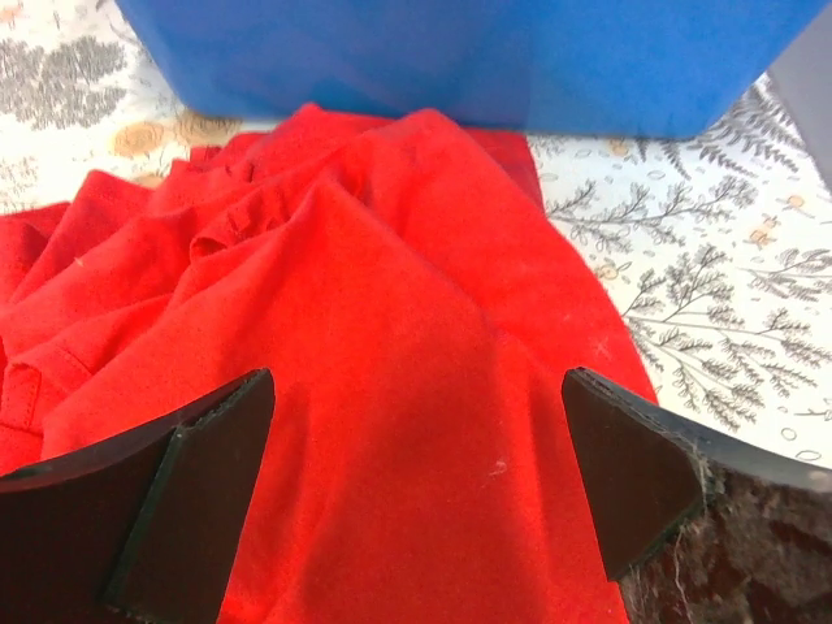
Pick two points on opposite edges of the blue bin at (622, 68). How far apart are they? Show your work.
Actual size ≈ 32.0 cm
Edges: (160, 68), (766, 68)
Size in the image = 766 - 160 = 606 px
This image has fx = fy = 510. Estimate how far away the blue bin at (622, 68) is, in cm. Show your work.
Distance from the camera = focal length · actual size / size in the image = 510 · 32.0 / 606 = 26.9 cm
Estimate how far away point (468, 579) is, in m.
0.179
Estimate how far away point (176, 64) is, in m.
0.267
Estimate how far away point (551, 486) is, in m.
0.191
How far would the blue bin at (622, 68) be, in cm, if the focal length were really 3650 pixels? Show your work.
Distance from the camera = focal length · actual size / size in the image = 3650 · 32.0 / 606 = 192.7 cm
